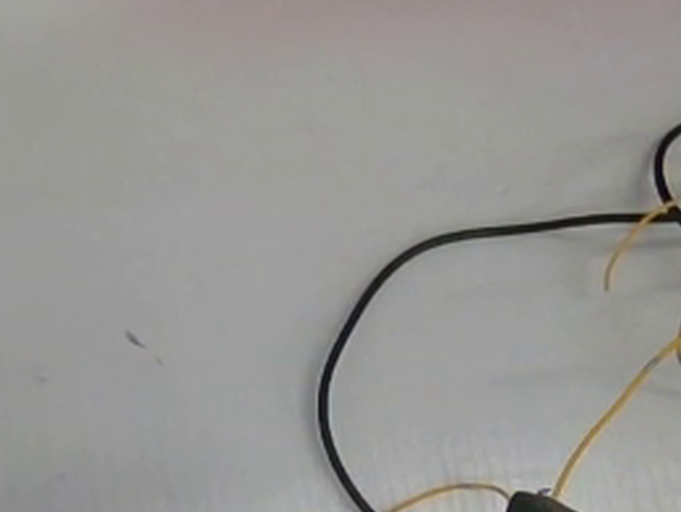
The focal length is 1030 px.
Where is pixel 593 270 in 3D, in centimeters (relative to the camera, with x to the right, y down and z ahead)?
(8.3, 0.6, 35.9)

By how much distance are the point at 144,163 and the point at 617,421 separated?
18.0cm

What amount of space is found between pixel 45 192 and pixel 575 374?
18.8 centimetres

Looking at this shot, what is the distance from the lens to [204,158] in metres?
0.358

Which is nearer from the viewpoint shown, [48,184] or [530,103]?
[48,184]

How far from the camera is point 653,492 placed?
1.107 feet

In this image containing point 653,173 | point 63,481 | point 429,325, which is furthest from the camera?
point 653,173

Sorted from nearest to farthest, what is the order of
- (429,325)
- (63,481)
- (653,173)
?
1. (63,481)
2. (429,325)
3. (653,173)

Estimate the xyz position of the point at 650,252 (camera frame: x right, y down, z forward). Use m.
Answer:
(0.102, 0.000, 0.363)

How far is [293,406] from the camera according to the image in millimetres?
334

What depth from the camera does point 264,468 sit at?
326 millimetres

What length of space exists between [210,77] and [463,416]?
0.479 ft

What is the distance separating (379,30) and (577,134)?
0.078m

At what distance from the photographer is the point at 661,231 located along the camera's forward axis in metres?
0.366

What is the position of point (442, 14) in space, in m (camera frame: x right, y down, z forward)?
(0.033, -0.084, 0.384)

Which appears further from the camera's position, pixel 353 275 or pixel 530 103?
pixel 530 103

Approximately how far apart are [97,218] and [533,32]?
16.7cm

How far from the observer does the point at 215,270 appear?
13.60 inches

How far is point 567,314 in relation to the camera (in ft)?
1.159

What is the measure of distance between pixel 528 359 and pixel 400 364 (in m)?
0.043

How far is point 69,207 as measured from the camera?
0.347m

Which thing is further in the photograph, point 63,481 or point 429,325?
point 429,325

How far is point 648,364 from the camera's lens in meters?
0.351
